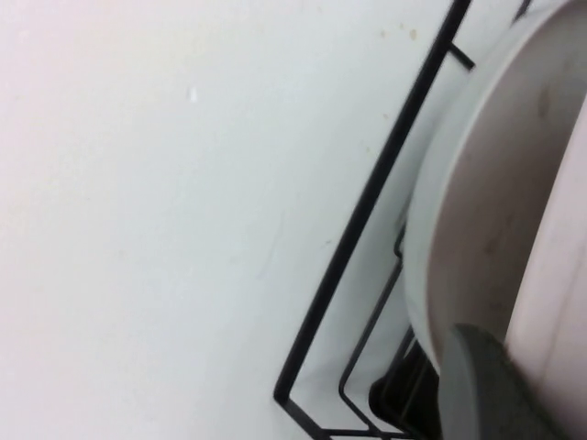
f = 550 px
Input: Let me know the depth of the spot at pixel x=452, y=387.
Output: Somewhere near 106 millimetres.
